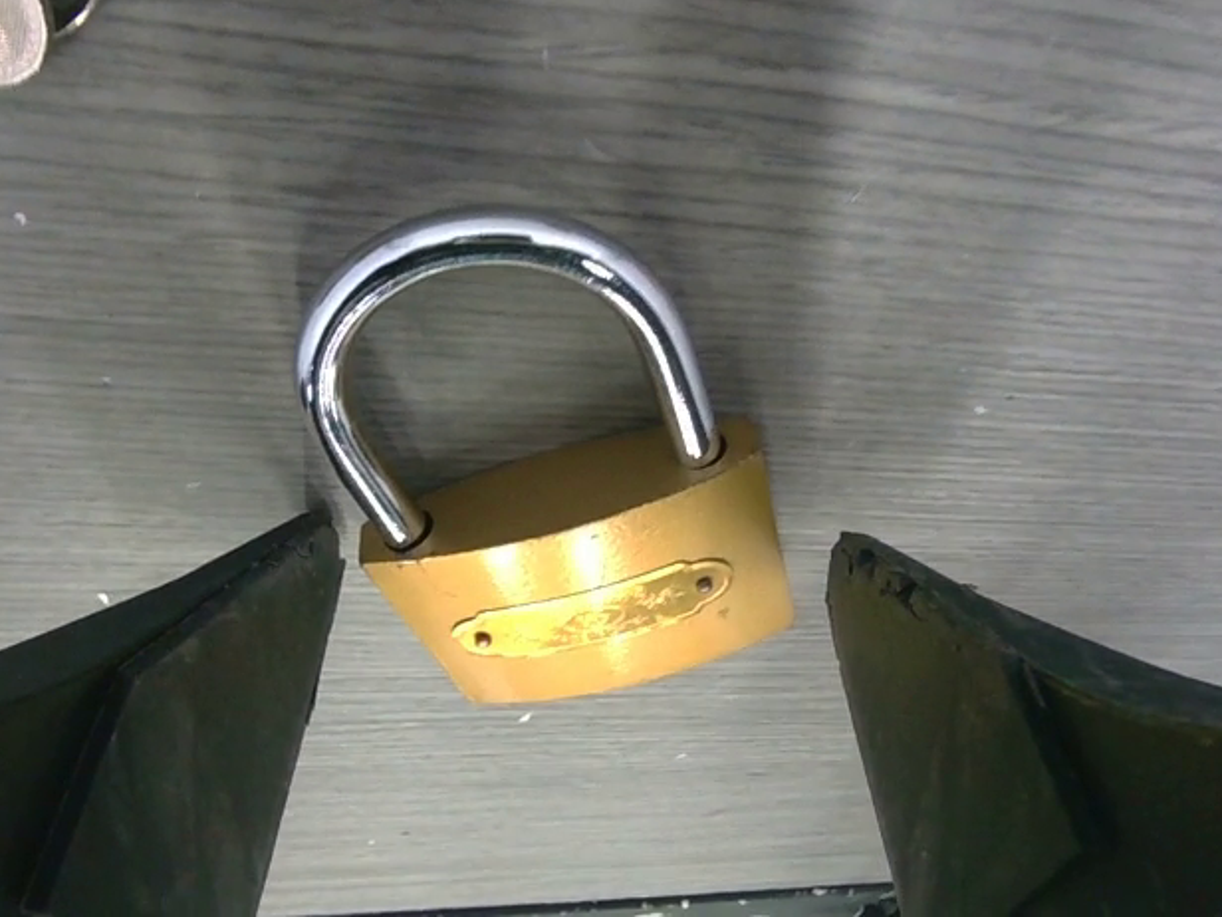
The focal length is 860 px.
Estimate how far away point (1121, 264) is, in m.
0.13
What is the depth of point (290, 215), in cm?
10.9
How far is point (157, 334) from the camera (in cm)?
11.9
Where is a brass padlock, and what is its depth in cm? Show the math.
Location: (580, 574)
Edges: (365, 513), (703, 388)
Size in the image = sqrt((703 - 365)^2 + (513 - 388)^2) = 360 px
Real size: about 5.5 cm
Distance = focal length * real size / size in the image = 860 * 5.5 / 360 = 13.1 cm
